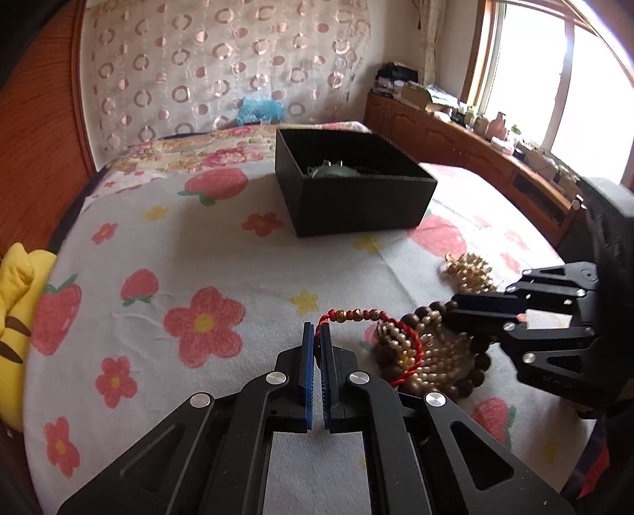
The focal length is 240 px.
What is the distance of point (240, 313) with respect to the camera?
0.15 m

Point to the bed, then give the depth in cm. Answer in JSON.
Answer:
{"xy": [238, 269], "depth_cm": 17.1}

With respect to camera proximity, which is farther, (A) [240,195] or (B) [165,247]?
(A) [240,195]

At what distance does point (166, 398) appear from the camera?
0.337ft

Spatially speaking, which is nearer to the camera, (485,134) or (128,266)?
(128,266)

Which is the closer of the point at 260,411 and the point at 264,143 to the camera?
the point at 260,411

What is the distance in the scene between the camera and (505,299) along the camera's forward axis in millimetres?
133

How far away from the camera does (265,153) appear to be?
0.97 meters

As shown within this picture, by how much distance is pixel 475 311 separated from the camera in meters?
0.14

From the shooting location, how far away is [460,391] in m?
0.12

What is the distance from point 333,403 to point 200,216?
20.2 centimetres

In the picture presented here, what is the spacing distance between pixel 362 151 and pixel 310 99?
190.6 centimetres

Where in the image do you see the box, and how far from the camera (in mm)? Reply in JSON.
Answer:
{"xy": [357, 198], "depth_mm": 183}

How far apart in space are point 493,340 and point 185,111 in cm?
212.6

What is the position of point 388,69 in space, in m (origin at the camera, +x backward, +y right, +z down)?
(-1.501, 0.622, -1.727)

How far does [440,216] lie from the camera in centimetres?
25.7

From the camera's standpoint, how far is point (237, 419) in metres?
0.06

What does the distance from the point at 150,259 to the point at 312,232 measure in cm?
13.8

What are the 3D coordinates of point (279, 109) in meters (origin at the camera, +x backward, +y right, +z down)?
(-1.632, -0.297, -1.280)
